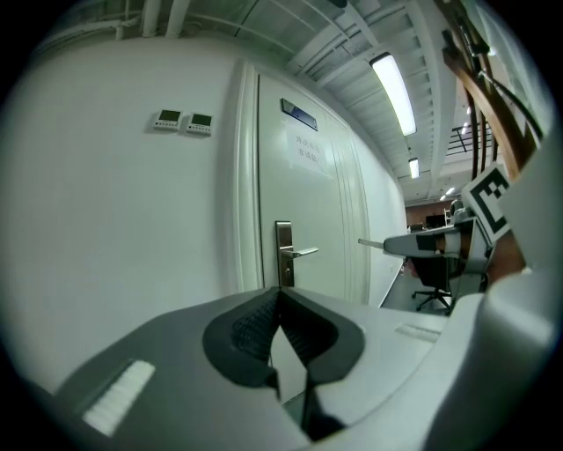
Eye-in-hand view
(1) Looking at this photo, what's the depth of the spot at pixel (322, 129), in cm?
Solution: 75.4 cm, roughly.
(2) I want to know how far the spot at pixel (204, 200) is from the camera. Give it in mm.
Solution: Around 353 mm.
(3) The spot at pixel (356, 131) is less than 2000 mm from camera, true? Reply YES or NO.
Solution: YES
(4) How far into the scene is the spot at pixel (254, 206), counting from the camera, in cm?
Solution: Close to 44.1 cm.
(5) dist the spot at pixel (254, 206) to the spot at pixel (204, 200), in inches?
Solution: Somewhere around 6.3 in.
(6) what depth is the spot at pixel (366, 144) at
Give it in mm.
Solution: The spot at pixel (366, 144) sits about 1390 mm away.
